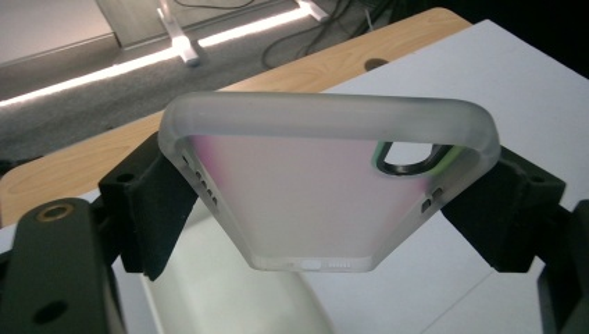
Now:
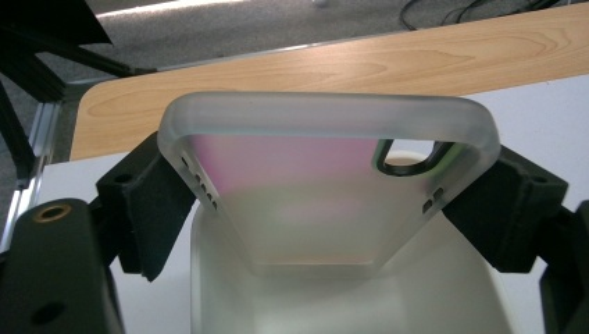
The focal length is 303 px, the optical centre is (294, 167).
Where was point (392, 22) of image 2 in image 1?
[257, 67]
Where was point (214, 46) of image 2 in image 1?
[101, 121]
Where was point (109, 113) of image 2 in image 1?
[28, 188]
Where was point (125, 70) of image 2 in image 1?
[6, 165]
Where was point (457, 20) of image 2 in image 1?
[305, 54]
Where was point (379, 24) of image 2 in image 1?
[248, 70]
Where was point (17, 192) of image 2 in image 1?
out of view
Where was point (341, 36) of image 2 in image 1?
[218, 87]
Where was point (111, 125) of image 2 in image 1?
[33, 196]
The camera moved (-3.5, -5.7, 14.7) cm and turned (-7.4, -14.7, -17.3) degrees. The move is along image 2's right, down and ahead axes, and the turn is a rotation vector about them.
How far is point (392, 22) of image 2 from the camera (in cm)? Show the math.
Match in image 1: (257, 67)
Lens distortion: small
With the camera's turn undone = (257, 67) rotated by (7.4, 14.7, 17.3) degrees = (374, 25)
Shift in x = 374 - 392 = -18 px
Pixels from centre = 374 - 294 = 80 px
Depth = (focal length × move right - pixels from centre × move ahead) / shift = (303 × (-3.5) - 80 × 14.7) / (-18) = (-1060.5 - 1176) / (-18) = -2236.5 / (-18) = 124.2 cm
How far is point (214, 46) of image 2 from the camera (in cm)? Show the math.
Match in image 1: (101, 121)
Lens distortion: small
With the camera's turn undone = (101, 121) rotated by (7.4, 14.7, 17.3) degrees = (216, 47)
Shift in x = 216 - 214 = 2 px, too small to triangulate
Depth ≈ 121.9 cm
